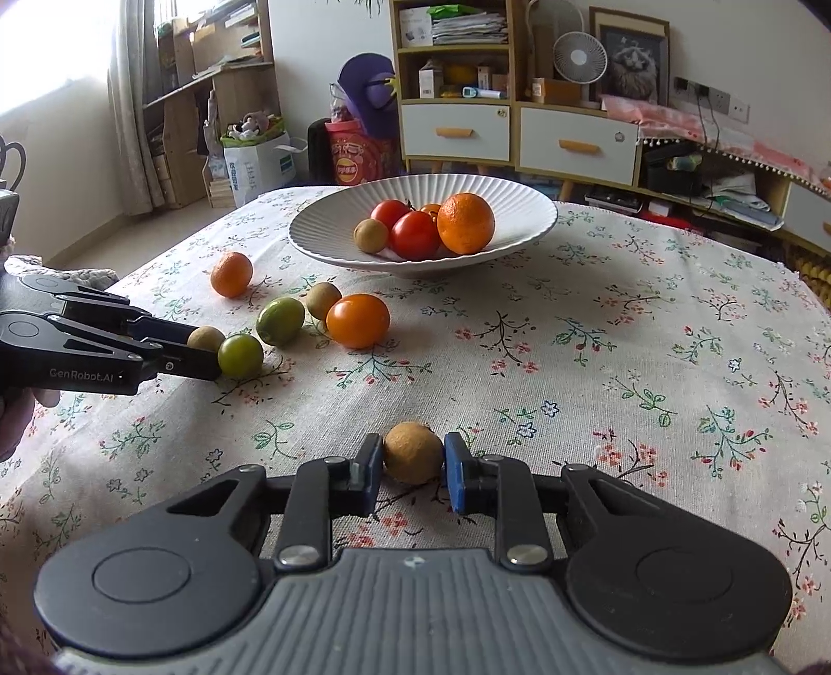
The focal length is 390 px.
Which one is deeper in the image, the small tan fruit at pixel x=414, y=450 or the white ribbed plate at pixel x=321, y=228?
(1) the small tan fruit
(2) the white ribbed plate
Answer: (2)
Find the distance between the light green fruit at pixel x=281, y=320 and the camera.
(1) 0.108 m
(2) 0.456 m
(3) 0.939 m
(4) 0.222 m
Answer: (4)
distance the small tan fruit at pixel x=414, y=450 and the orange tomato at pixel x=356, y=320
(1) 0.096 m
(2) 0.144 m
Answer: (1)
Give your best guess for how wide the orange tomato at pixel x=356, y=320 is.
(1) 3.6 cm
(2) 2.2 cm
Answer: (1)
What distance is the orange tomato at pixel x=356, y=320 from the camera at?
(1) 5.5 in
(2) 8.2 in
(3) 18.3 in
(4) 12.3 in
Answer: (2)
